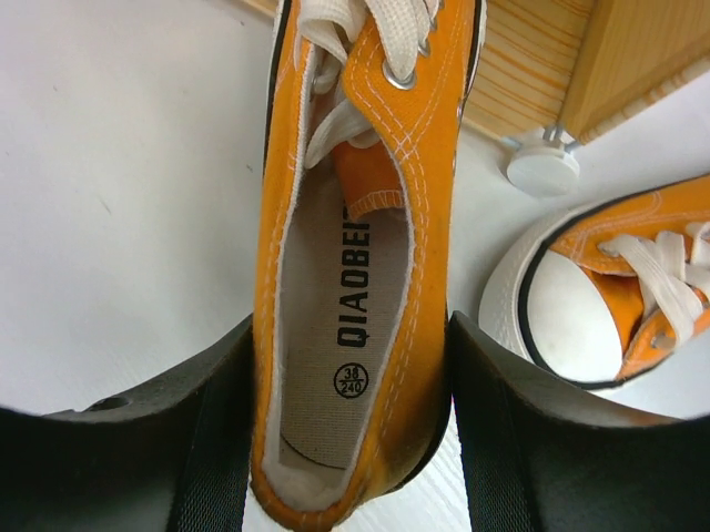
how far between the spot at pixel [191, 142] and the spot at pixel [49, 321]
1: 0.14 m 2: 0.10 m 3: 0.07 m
2
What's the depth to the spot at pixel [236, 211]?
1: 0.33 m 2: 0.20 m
2
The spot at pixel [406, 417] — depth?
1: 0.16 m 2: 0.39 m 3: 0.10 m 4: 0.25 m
3
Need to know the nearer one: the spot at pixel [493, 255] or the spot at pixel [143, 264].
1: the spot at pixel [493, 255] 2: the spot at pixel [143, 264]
2
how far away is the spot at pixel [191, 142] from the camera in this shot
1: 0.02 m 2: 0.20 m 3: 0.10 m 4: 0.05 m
2
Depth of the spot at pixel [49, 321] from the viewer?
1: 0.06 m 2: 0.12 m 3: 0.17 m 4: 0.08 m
3
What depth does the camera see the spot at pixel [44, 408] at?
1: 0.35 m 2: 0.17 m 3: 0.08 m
2
